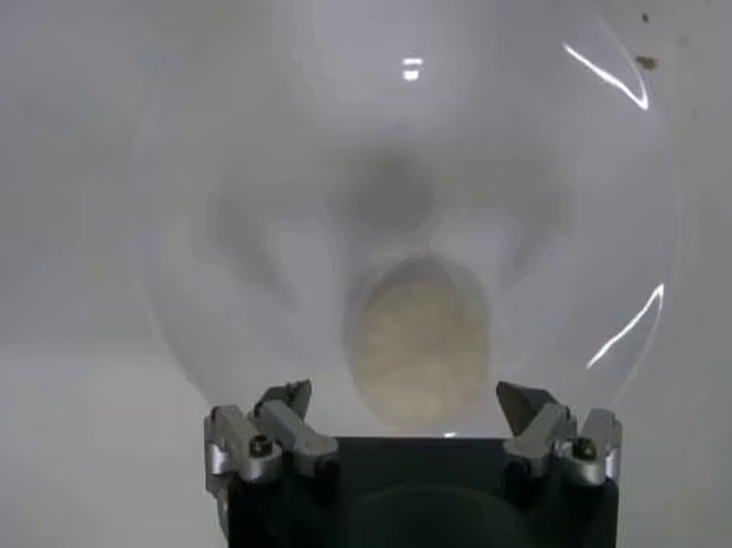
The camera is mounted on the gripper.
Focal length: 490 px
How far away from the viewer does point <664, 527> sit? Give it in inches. 12.4in.
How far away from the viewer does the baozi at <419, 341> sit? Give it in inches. 11.5in.
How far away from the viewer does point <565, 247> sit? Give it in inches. 12.0in.
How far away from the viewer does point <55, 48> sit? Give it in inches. 11.2in.
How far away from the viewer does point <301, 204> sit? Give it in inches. 11.4in.
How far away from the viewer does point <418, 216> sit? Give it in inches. 11.7in.
